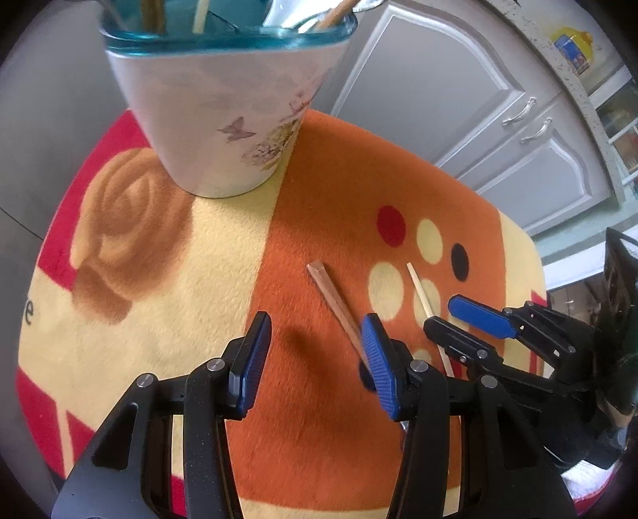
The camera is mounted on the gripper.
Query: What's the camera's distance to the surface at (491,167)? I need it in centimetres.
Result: It's roughly 46.5 centimetres from the lens.
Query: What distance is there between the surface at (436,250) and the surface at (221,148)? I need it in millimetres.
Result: Roughly 181 millimetres in a straight line.
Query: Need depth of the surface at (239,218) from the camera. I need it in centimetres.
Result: Roughly 15.3 centimetres.
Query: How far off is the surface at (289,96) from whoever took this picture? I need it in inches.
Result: Around 3.3 inches.
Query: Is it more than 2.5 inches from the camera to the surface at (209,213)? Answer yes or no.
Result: Yes.
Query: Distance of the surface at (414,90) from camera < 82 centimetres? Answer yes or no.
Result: Yes.
